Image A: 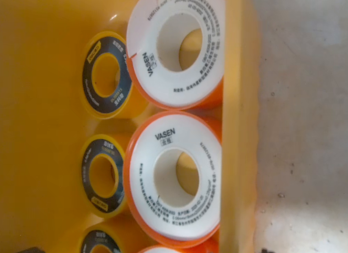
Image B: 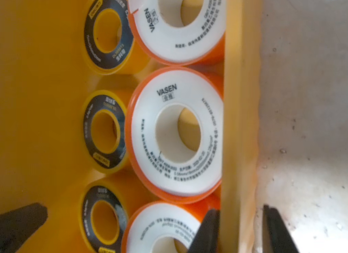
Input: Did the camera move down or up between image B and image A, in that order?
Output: up
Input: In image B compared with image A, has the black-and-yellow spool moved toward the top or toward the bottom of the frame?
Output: toward the top
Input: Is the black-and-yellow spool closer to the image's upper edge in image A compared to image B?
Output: no
